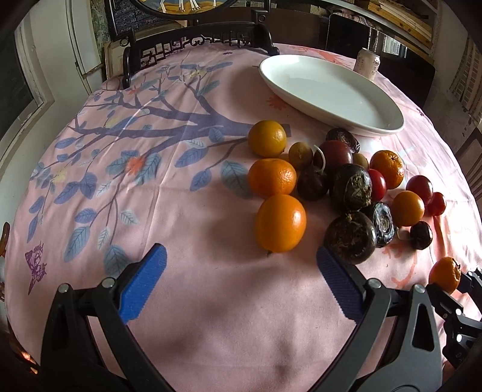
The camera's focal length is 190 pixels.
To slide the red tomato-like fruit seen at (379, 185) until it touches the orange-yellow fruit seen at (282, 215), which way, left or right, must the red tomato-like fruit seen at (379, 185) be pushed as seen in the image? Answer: left
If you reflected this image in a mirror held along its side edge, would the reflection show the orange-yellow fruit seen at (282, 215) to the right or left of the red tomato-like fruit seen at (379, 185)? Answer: right
